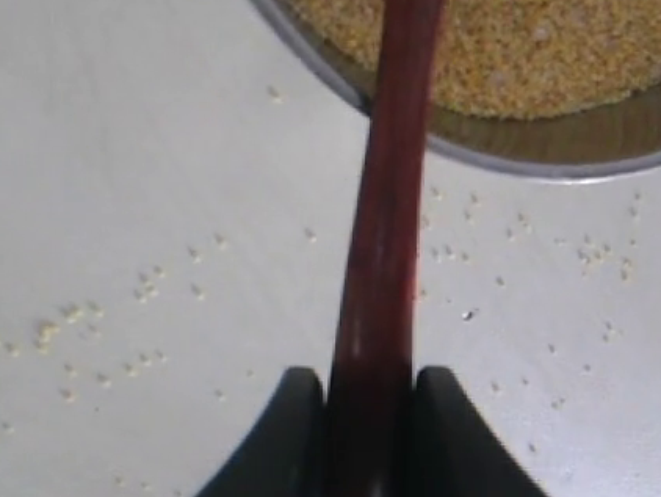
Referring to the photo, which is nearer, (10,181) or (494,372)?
(10,181)

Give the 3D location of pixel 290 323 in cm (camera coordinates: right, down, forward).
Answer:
(-1.0, 1.9, 20.1)

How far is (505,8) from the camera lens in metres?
0.137

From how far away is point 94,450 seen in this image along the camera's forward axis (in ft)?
0.658

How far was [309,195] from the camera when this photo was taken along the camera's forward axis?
0.188 m

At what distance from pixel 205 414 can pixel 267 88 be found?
0.087 m

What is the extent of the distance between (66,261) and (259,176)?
0.155 feet

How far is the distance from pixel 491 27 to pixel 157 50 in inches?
2.82

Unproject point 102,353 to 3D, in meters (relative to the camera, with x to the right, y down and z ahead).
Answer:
(-0.054, 0.025, 0.190)

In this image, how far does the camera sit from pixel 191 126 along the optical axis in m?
0.174

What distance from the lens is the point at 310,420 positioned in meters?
0.099

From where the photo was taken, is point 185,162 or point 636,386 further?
point 636,386

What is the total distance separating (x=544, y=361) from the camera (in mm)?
230

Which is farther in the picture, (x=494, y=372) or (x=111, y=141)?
(x=494, y=372)

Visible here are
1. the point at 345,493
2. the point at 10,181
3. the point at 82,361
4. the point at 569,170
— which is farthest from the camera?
the point at 82,361

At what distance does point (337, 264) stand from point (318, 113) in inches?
1.57

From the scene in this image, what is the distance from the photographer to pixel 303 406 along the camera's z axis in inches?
4.01

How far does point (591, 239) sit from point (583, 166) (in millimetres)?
92

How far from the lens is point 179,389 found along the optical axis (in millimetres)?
200

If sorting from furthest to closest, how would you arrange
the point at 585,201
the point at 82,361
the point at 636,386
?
the point at 636,386, the point at 585,201, the point at 82,361

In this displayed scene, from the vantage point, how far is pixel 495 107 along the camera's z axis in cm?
13.9

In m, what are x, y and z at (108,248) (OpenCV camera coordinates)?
(-0.051, 0.000, 0.180)
